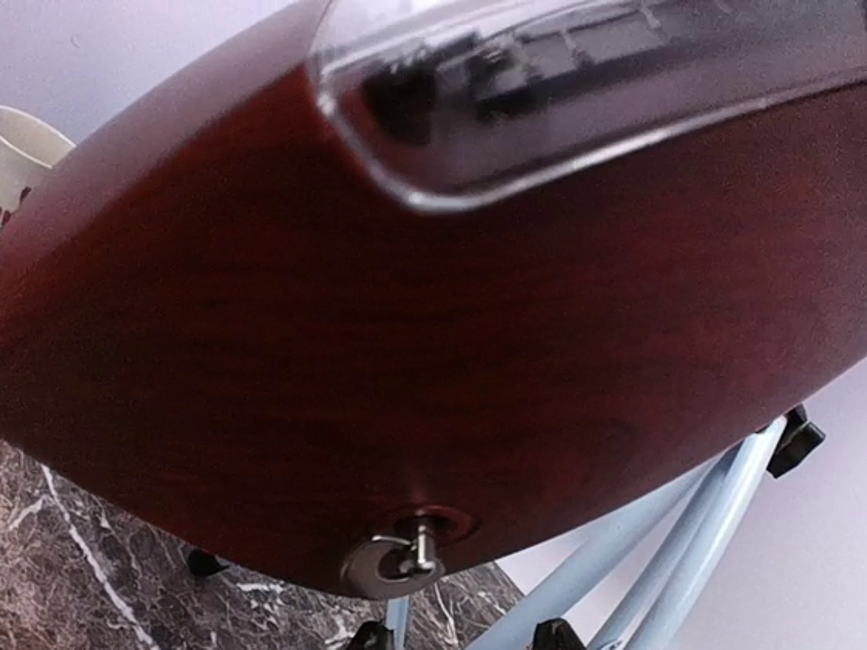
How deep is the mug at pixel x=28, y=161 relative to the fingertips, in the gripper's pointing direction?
7.5 in
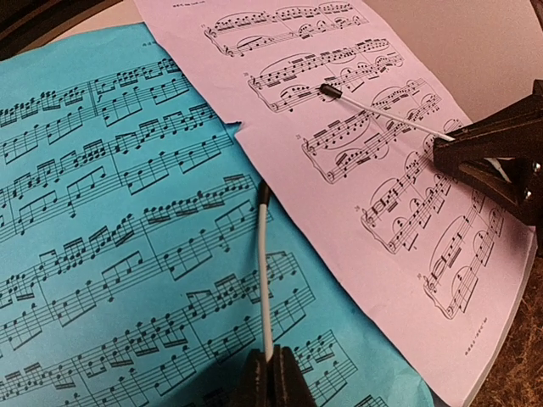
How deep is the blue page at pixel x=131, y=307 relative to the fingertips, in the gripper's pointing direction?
0.5 in
